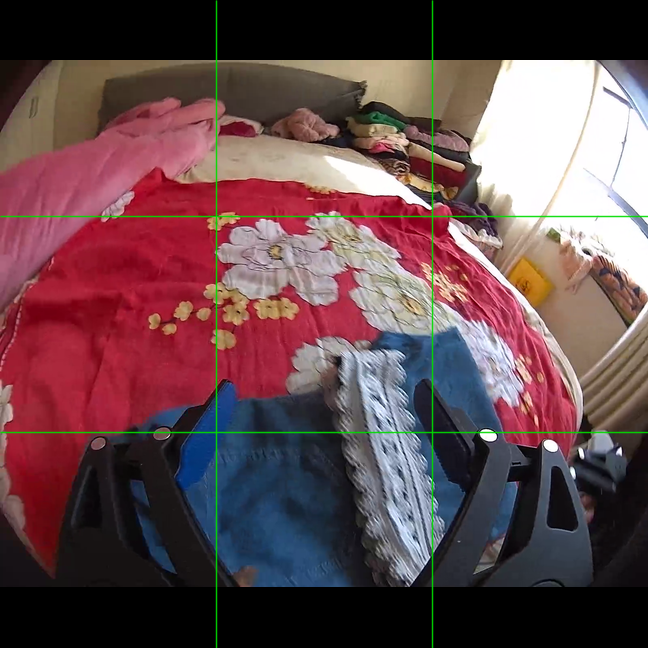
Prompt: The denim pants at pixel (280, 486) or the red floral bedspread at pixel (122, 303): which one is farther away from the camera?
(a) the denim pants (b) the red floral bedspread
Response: b

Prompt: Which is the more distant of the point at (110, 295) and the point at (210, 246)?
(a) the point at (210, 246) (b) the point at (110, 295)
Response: a

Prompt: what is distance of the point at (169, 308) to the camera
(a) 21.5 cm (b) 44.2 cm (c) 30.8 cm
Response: a

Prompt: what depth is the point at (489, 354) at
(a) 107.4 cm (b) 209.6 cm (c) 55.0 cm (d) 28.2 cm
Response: d

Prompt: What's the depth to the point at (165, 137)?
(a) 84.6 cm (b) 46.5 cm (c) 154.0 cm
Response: b

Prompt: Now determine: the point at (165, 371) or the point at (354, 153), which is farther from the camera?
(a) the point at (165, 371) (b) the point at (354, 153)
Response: b

